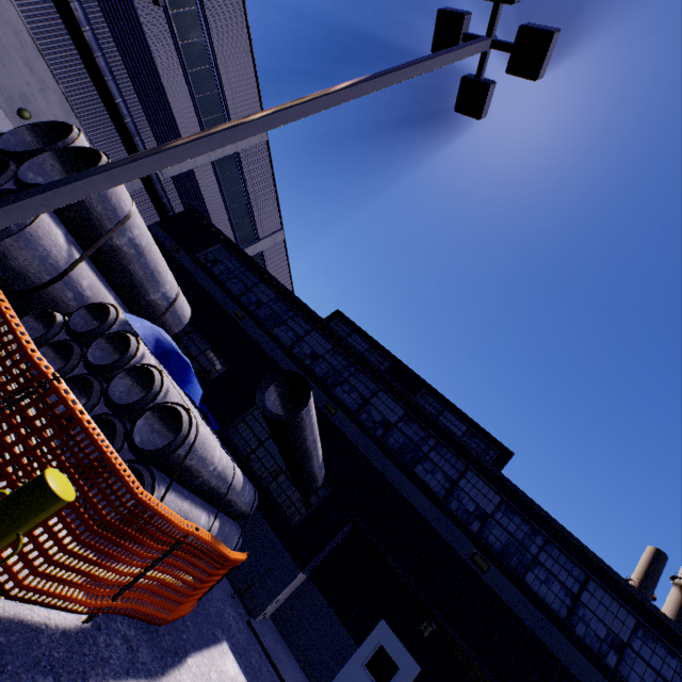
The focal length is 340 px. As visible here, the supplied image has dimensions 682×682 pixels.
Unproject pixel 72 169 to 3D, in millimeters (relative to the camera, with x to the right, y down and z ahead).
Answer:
(-7037, -4491, 8953)

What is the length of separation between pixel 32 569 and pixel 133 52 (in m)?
21.8

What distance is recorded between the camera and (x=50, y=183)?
135 inches

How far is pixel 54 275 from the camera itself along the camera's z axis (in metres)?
7.52

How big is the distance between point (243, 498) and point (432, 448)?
6139 mm

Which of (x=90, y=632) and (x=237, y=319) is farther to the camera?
(x=237, y=319)

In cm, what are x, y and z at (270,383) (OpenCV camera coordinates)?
(-141, 84, 678)

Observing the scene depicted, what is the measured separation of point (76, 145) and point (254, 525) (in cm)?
1153

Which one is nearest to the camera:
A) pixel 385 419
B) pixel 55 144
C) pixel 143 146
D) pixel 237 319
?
pixel 55 144

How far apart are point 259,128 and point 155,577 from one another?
5.66 metres

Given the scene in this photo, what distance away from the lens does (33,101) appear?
14.9m

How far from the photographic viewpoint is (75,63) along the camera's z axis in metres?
15.1

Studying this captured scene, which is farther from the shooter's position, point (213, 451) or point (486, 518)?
point (486, 518)

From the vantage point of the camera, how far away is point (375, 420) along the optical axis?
39.3ft

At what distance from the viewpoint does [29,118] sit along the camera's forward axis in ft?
49.3

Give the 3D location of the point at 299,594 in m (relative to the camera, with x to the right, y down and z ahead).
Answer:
(-1.27, 7.85, 10.58)

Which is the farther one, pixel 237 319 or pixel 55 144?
pixel 237 319

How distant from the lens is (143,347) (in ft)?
22.8

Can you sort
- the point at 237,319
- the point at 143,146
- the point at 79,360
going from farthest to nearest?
the point at 143,146 > the point at 237,319 > the point at 79,360

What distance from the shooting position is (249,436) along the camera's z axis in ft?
38.3

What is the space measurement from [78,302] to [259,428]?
21.1 ft

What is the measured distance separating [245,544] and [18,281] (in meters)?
8.46

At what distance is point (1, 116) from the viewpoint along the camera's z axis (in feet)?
48.1
